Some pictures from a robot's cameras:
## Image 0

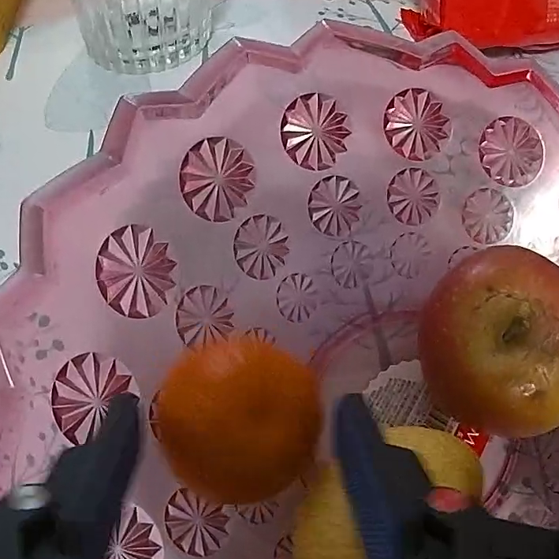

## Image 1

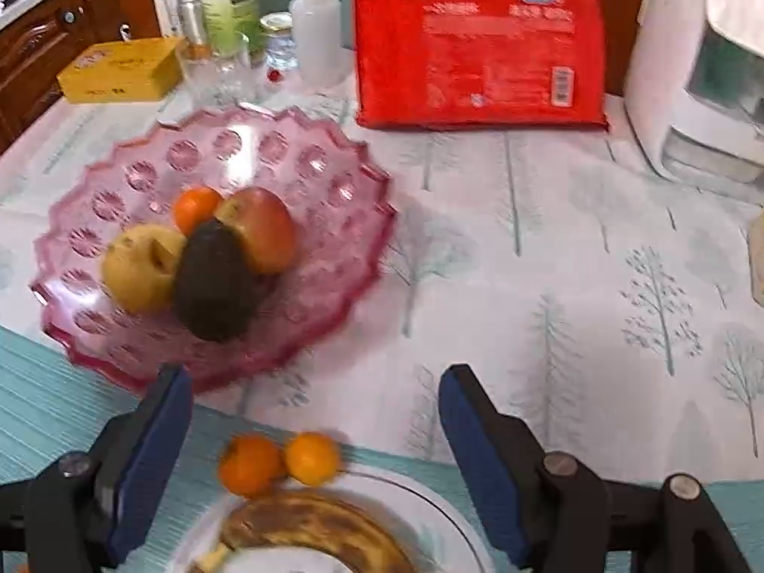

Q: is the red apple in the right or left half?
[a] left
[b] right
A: a
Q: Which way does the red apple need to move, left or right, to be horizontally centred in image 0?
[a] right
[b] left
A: b
